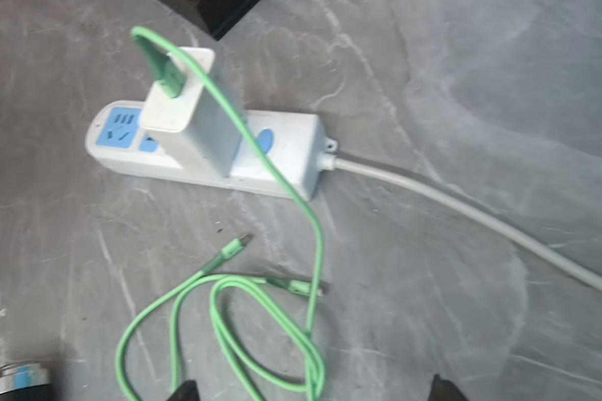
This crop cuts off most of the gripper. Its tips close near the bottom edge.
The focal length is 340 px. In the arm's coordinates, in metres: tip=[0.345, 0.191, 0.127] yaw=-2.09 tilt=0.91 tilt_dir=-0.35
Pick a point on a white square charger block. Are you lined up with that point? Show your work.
White square charger block: at (198, 134)
Where the gripper would land if lowered vertically: (359, 385)
Error right in the picture ≈ -0.077 m
Error up in the picture ≈ 0.119 m
Picture right, in the arm's axes = (cos(yaw), sin(yaw)) = (cos(-2.09), sin(-2.09)) = (-0.496, -0.868)
Picture up, in the arm's axes = (-sin(yaw), cos(yaw)) = (0.868, -0.496)
Move = error right × picture right + error up × picture up = -0.077 × (-0.496, -0.868) + 0.119 × (0.868, -0.496) = (0.141, 0.008) m
Goal = tip + move = (0.345, 0.191) + (0.141, 0.008) = (0.486, 0.199) m
Length of the move = √(0.141² + 0.008²) = 0.141 m
Lined up (within 0.02 m)? 0.141 ≥ 0.02, so no
